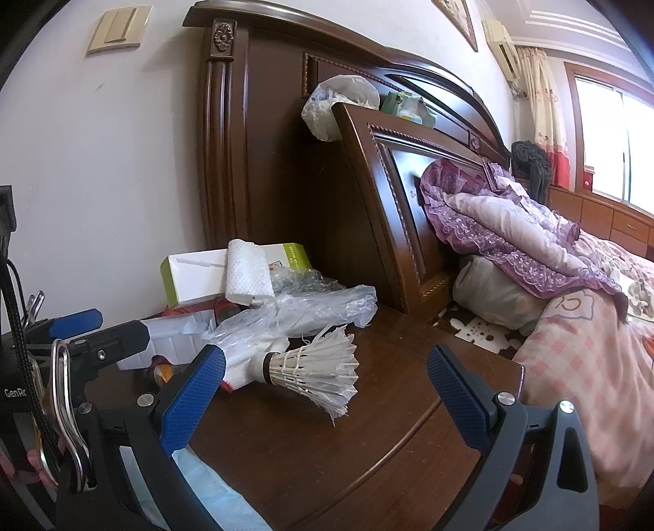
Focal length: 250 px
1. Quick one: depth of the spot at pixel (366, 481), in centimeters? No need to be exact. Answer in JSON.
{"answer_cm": 12}
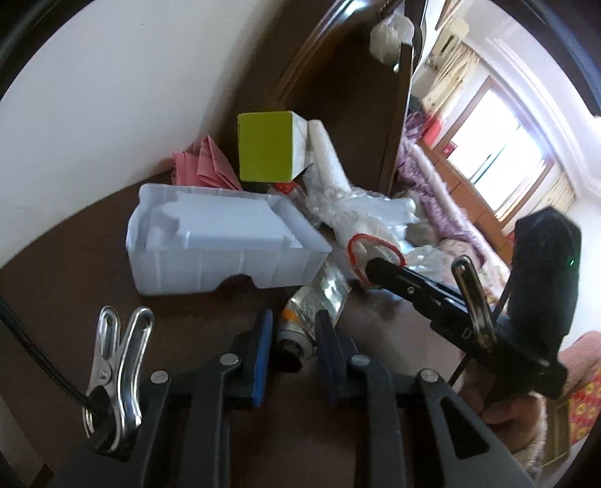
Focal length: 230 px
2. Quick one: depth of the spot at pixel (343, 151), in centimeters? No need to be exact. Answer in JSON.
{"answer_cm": 34}
